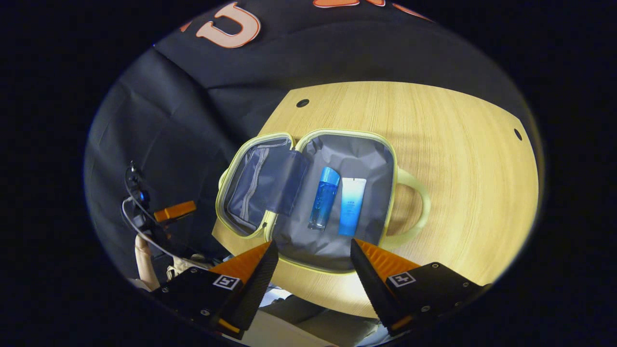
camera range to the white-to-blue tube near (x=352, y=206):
0.284 m
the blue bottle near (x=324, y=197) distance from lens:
0.318 m
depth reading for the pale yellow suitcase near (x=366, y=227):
0.262 m
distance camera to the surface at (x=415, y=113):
0.333 m
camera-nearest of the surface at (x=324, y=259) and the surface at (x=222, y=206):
the surface at (x=324, y=259)
